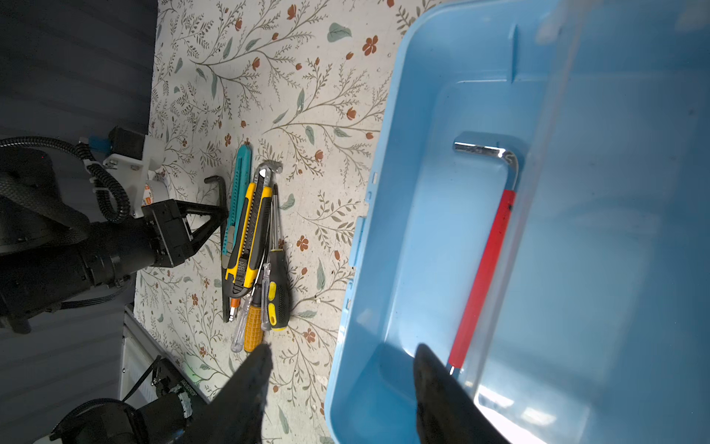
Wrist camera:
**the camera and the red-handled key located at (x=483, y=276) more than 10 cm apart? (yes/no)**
Yes.

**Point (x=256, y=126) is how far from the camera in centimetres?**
33.0 cm.

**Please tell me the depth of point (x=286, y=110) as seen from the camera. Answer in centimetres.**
30.0 cm.

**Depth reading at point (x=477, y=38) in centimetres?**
14.6 cm.

